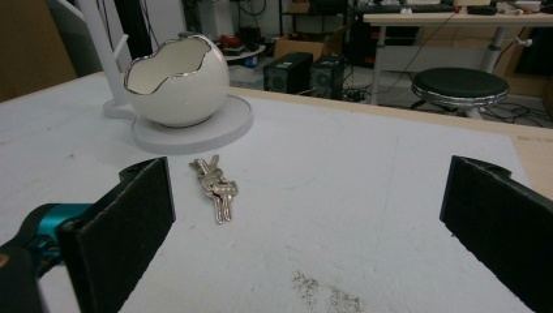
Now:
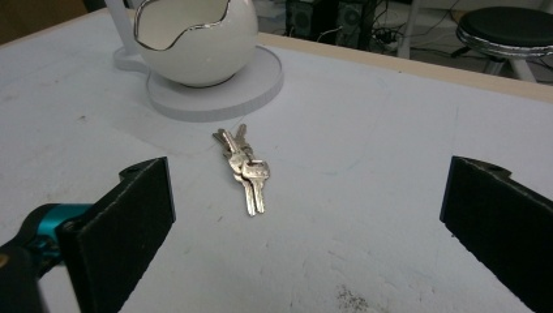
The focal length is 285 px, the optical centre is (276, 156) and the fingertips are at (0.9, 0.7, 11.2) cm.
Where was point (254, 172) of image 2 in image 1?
[224, 189]
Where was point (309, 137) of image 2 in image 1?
[273, 162]
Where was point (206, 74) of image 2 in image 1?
[185, 115]
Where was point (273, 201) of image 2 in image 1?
[239, 211]
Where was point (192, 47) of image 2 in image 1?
[173, 92]
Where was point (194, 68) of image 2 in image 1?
[174, 109]
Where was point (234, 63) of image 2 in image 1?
[209, 106]
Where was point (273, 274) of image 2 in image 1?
[237, 267]
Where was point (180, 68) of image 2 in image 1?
[162, 110]
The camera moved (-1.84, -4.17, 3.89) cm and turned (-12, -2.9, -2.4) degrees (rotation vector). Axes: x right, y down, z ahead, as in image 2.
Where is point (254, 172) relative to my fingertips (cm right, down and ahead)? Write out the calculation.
In image 1: (224, 189)
Lens distortion: small
Corrected for the turn = (224, 189) rotated by (12, 2.9, 2.4) degrees = (239, 127)
Shift in y = 127 - 172 = -45 px
Pixels from centre = 127 - 156 = -29 px
Depth = (focal length * move down - pixels from centre * move ahead) / shift = (285 * (-4.17) - (-29) * 3.89) / (-45) = (-1188.45 - (-112.81)) / (-45) = -1075.64 / (-45) = 23.9 cm
Right of the camera = (x - centre x) * depth / focal length = (254 - 276) * 23.9 / 285 = -1.8 cm
Down from the camera = (y - centre y) * depth / focal length = (172 - 156) * 23.9 / 285 = 1.3 cm
Offset = (right, down, depth) - fingertips = (-1.8, 1.3, 23.9) - (0.9, 0.7, 11.2) = (-2.7, 0.6, 12.7) cm
Would the fingertips close on that exact spot? no
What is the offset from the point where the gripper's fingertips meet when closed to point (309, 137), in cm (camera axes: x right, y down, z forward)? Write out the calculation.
In image 1: (273, 162)
Lens distortion: small
Corrected for the turn = (273, 162) rotated by (12, 2.9, 2.4) degrees = (289, 102)
Shift in y = 102 - 137 = -35 px
Pixels from centre = 102 - 156 = -54 px
Depth = (focal length * move down - pixels from centre * move ahead) / shift = (285 * (-4.17) - (-54) * 3.89) / (-35) = (-1188.45 - (-210.06)) / (-35) = -978.39 / (-35) = 28.0 cm
Right of the camera = (x - centre x) * depth / focal length = (309 - 276) * 28.0 / 285 = 3.2 cm
Down from the camera = (y - centre y) * depth / focal length = (137 - 156) * 28.0 / 285 = -1.9 cm
Offset = (right, down, depth) - fingertips = (3.2, -1.9, 28.0) - (0.9, 0.7, 11.2) = (2.3, -2.6, 16.8) cm
Would the fingertips close on that exact spot? no
